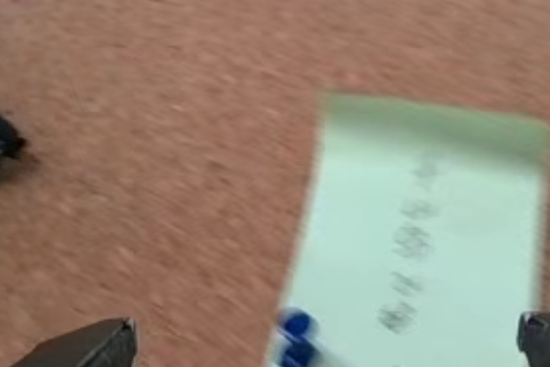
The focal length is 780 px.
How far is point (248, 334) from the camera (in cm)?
17.6
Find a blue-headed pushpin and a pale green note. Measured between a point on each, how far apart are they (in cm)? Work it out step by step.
Blue-headed pushpin: at (297, 352), depth ≈ 16.8 cm
Pale green note: at (413, 272), depth ≈ 18.4 cm
Gap across the image ≈ 3.3 cm
Depth gap = 18.4 - 16.8 = 1.6 cm
Straight-line distance = √(gap across the image² + depth gap²) = √(3.3² + 1.6²) = 3.7 cm
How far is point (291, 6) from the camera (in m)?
0.25
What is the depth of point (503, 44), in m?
0.24
